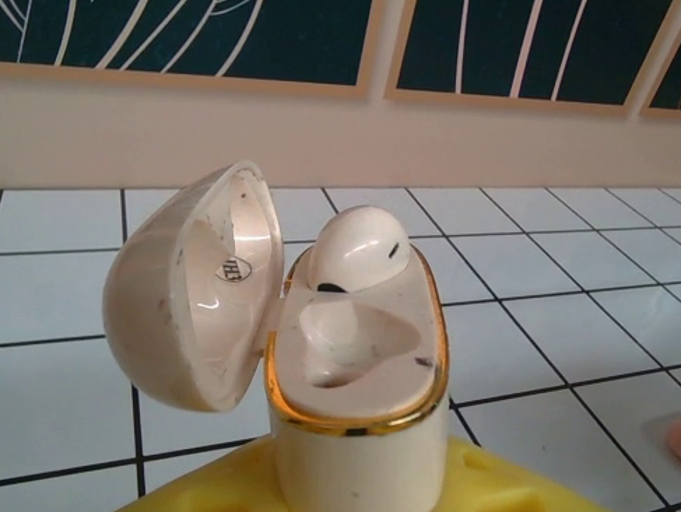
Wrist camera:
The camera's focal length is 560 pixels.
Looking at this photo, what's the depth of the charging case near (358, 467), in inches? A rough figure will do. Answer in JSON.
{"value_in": 2}
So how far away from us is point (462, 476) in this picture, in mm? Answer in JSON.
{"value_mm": 73}
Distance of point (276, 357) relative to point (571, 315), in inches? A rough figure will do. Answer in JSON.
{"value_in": 18}
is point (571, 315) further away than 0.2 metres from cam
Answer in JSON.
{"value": true}
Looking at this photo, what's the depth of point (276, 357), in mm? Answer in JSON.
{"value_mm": 68}
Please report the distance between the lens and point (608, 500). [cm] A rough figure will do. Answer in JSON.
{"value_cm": 33}
